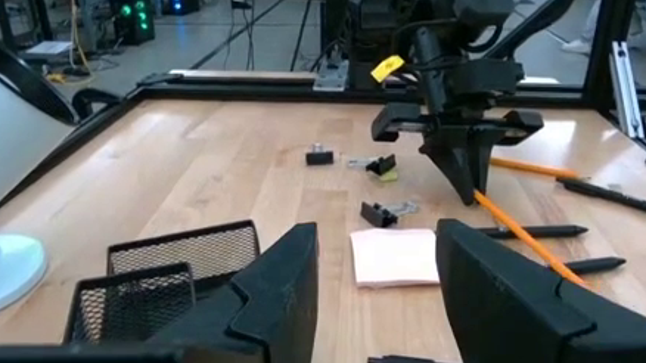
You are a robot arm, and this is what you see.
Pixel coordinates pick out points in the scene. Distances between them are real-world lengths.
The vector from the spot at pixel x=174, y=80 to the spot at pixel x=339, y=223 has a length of 51 centimetres.
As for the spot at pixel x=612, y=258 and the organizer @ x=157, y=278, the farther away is the spot at pixel x=612, y=258.
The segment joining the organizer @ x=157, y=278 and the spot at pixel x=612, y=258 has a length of 35 centimetres.
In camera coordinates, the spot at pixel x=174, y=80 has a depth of 83 centimetres.
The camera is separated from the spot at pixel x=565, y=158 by 58 centimetres.
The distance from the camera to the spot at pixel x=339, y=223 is 45 centimetres.
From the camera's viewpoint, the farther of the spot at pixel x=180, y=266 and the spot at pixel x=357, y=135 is the spot at pixel x=357, y=135.
